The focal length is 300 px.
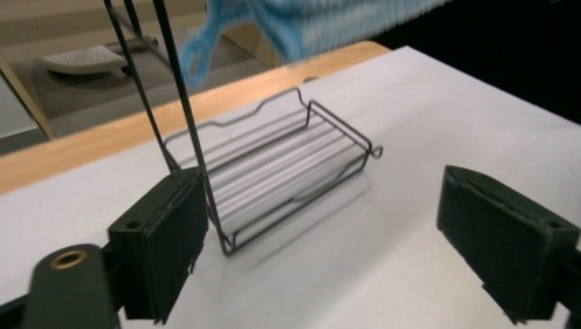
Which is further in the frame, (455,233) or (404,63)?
(404,63)

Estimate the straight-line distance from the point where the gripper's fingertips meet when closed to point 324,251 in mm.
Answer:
194

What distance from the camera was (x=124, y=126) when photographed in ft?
1.397

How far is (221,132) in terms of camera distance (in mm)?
405

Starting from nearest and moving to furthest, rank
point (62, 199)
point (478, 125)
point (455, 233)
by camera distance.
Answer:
point (455, 233) < point (62, 199) < point (478, 125)

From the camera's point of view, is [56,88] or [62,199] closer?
[62,199]

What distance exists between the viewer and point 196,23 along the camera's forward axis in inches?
53.73

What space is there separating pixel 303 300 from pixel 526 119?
1.541 feet

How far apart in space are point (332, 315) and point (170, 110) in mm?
372

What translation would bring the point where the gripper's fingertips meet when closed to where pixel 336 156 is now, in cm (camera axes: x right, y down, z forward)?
(5.0, -1.6, 27.2)

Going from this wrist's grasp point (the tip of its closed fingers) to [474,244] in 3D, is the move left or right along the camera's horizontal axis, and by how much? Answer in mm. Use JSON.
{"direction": "right", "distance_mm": 38}

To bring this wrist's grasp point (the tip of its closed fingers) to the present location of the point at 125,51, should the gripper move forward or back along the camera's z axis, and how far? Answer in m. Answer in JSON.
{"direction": "forward", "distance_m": 0.091}

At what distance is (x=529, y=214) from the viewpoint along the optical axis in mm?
64

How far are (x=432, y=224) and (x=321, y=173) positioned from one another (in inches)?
5.28

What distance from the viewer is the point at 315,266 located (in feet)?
0.906

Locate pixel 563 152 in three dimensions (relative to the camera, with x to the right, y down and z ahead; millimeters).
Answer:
(389, -16, 418)

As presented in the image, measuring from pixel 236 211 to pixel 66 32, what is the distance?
1.217 metres

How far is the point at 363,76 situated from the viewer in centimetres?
54.6

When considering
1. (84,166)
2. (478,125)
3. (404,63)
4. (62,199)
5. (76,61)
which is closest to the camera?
(62,199)

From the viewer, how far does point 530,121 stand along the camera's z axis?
1.547ft

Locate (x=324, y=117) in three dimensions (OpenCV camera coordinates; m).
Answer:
(0.050, -0.067, 0.429)

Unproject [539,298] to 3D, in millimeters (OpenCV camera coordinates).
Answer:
(53, 29, 63)

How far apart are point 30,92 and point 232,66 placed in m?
0.947

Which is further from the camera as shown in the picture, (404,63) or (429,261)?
(404,63)

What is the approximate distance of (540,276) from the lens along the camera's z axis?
2.40 inches

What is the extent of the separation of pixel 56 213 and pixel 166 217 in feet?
1.021

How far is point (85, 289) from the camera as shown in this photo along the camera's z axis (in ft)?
0.166
